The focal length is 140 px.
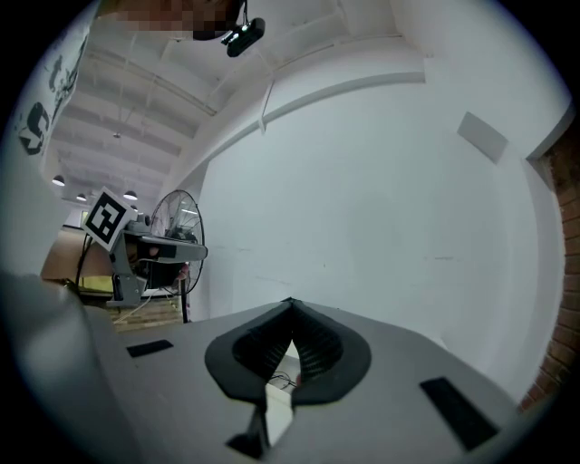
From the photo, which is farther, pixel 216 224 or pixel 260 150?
pixel 216 224

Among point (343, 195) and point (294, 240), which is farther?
point (294, 240)

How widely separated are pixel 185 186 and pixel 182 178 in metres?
0.178

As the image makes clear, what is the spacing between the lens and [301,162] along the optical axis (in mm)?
747

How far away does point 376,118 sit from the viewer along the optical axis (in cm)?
54.1

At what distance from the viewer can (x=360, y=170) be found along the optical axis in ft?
1.858

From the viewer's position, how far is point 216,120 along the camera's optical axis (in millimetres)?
1730

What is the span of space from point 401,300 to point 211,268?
4.319 feet

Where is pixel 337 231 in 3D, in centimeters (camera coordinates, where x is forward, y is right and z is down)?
(58.7, 20.4, 0.2)

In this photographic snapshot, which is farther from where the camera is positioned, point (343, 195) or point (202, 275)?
point (202, 275)

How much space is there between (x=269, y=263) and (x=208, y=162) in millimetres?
1696

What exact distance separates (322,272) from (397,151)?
25.89 inches

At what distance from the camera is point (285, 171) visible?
80.2 cm

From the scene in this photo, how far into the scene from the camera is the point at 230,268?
937mm

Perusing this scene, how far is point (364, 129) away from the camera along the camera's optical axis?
57.2cm

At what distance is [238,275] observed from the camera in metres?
0.881

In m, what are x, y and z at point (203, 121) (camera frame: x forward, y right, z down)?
(2.229, -1.939, -2.413)
